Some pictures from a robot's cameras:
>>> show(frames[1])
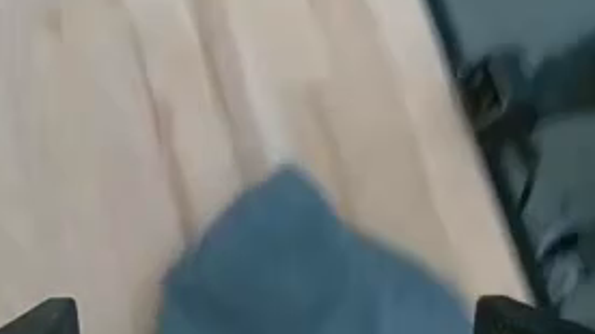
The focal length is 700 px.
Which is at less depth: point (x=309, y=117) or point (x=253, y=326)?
Point (x=253, y=326).
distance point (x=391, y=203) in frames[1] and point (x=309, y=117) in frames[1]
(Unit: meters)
0.085 m.
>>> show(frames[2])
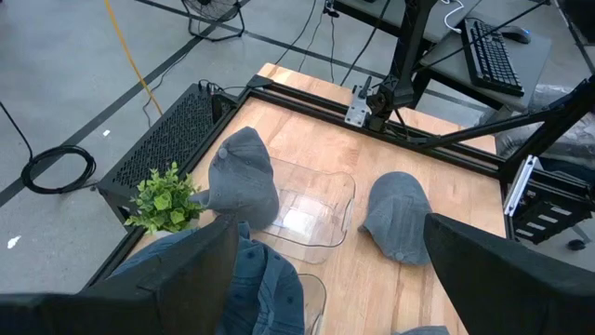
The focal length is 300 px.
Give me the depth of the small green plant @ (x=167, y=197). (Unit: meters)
0.456 m.
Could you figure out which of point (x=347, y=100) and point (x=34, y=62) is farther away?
Point (x=34, y=62).
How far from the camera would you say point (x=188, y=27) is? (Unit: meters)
2.708 m.
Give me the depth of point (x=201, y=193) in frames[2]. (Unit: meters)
0.472 m.
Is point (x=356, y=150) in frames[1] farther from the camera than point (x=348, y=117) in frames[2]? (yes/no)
No.
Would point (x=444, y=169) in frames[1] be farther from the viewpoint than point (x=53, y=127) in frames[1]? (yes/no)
Yes.
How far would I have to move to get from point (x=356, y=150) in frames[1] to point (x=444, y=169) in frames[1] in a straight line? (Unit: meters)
0.069 m.
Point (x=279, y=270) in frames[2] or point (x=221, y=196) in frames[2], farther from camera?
Point (x=221, y=196) in frames[2].
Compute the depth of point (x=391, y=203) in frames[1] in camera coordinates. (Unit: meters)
0.513 m.
